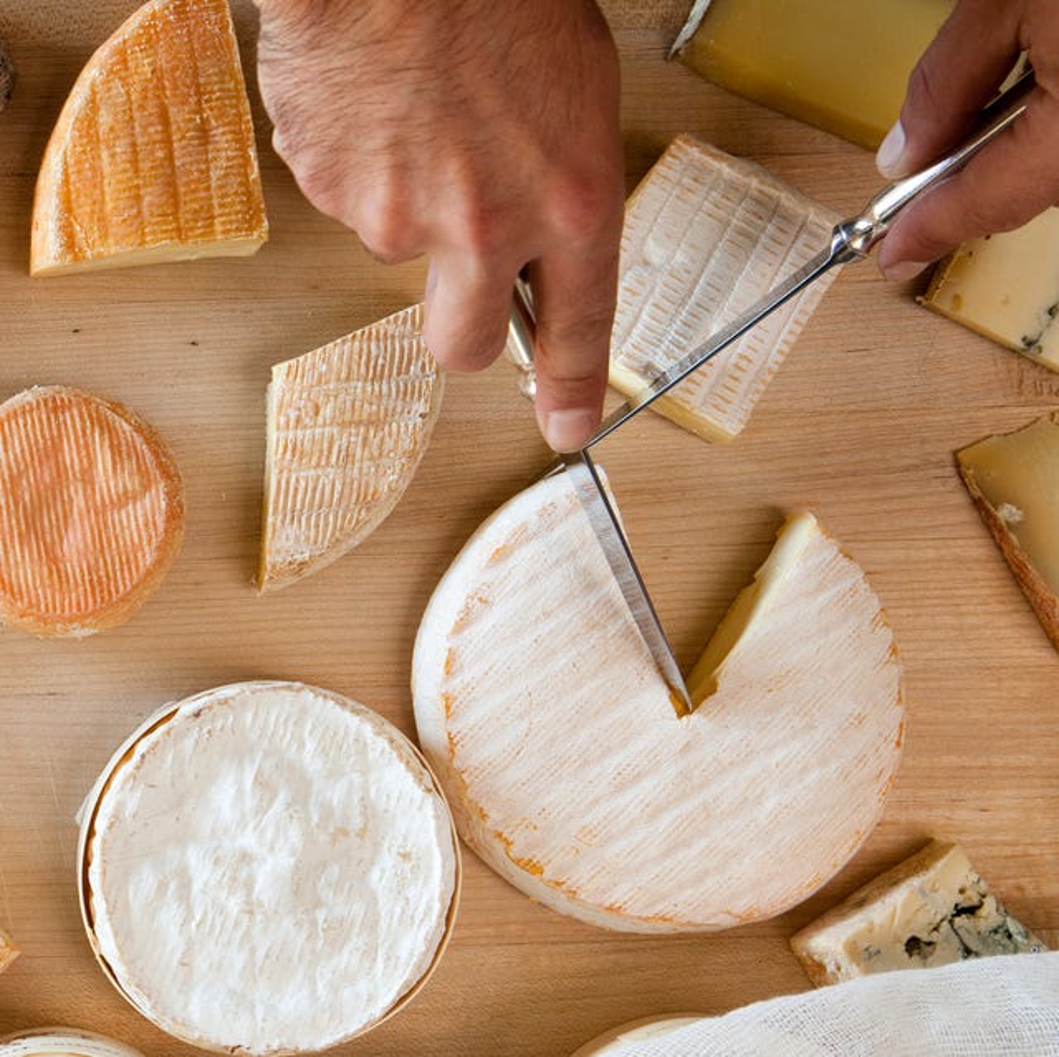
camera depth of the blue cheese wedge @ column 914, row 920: 0.580 metres
